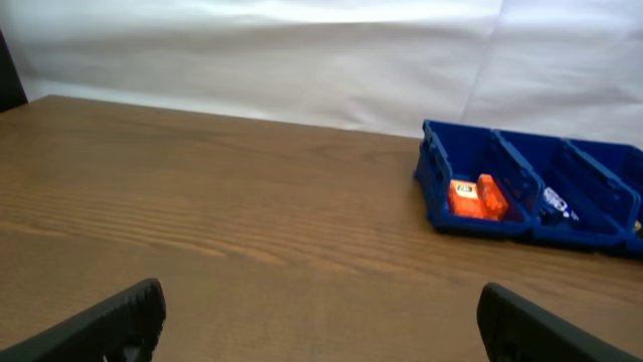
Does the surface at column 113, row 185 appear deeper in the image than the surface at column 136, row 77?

No

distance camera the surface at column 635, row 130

About 56.5 cm

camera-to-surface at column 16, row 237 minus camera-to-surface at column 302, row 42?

About -21.9 cm

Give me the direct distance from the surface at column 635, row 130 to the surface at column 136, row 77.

About 89.4 cm

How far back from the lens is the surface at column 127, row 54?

About 57.1 cm

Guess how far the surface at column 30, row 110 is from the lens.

About 55.7 cm

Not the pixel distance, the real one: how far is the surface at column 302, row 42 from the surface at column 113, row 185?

About 35.4 cm

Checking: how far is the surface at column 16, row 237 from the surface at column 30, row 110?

About 36.0 cm

